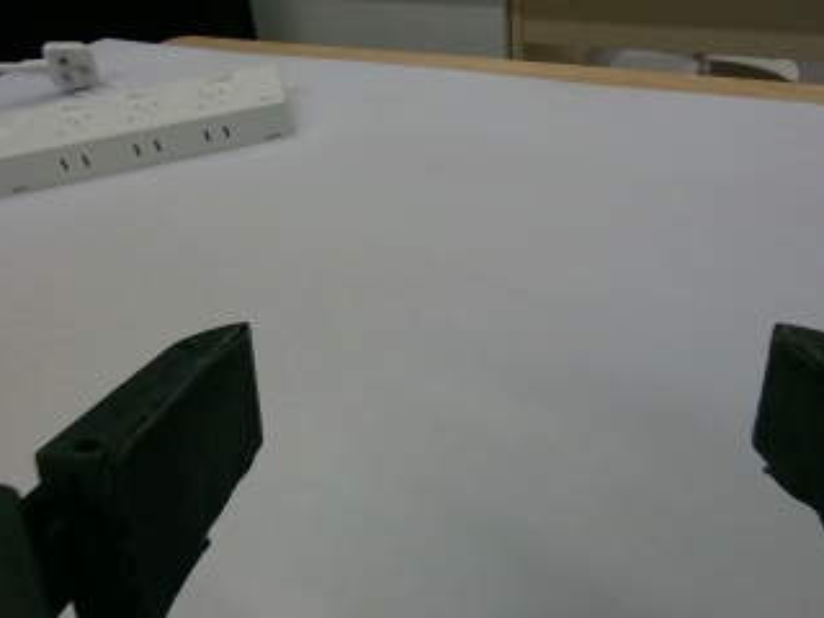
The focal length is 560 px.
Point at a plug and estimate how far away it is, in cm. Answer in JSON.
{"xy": [70, 60], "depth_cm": 48.0}
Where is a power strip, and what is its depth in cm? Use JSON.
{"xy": [75, 140], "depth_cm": 34.4}
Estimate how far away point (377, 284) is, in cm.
24.4
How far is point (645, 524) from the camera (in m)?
0.151
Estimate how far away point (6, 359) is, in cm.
22.8
